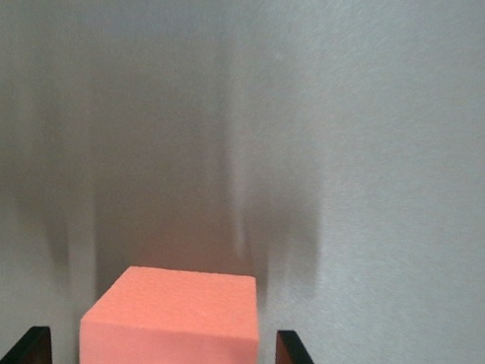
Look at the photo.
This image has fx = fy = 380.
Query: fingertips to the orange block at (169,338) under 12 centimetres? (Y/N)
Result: Y
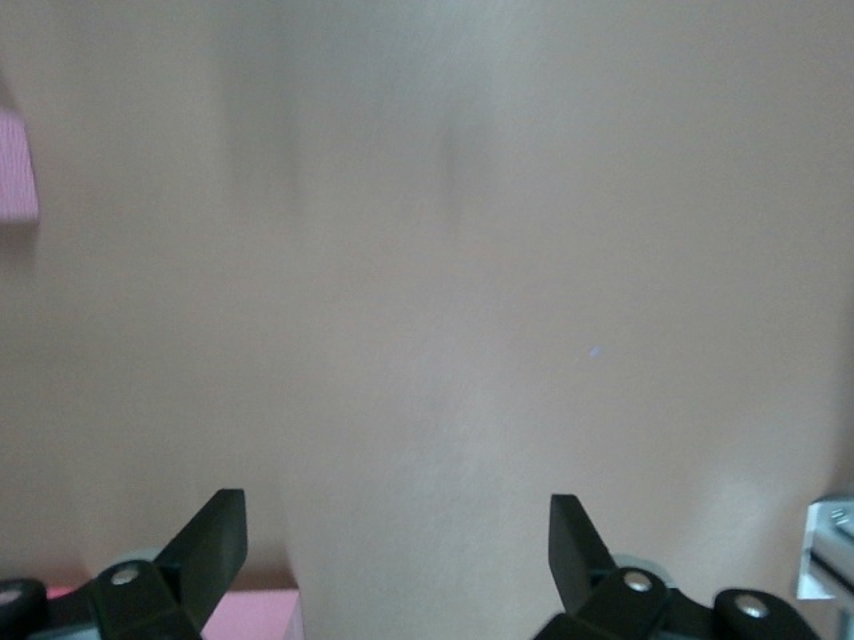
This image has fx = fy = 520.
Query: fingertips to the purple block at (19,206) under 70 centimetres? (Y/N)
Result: Y
